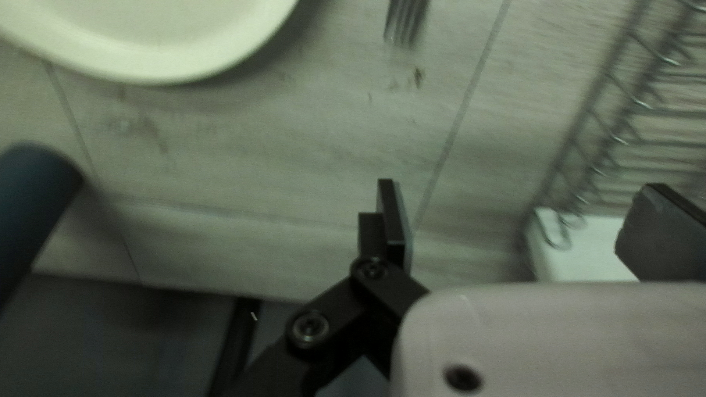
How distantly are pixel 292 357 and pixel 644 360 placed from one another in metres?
0.068

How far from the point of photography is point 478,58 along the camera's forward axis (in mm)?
268

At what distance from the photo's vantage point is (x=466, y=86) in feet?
0.931

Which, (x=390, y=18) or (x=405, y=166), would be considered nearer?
(x=390, y=18)

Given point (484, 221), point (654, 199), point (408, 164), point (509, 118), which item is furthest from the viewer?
point (484, 221)

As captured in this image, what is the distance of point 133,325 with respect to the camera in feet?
1.802

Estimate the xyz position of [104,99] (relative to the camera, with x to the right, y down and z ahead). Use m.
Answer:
(-0.192, -0.078, 0.309)

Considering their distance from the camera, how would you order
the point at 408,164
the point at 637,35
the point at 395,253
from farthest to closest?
the point at 408,164 → the point at 637,35 → the point at 395,253

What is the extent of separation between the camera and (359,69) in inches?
10.97

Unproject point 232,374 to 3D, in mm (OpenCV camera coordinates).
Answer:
(-157, 234, 529)

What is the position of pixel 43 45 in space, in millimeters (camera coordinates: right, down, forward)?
(-199, -99, 256)

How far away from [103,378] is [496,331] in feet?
1.895

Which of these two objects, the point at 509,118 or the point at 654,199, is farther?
the point at 509,118

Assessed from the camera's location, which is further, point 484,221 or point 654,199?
point 484,221

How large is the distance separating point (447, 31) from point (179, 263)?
1.270ft

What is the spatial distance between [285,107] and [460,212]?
191 mm

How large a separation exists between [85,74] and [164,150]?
79mm

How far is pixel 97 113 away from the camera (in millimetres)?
320

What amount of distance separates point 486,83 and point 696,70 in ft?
0.445

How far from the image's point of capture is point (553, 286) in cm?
8.1

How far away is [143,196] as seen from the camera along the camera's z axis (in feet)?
1.273

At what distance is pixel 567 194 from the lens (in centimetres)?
34.7

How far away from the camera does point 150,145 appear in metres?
0.340
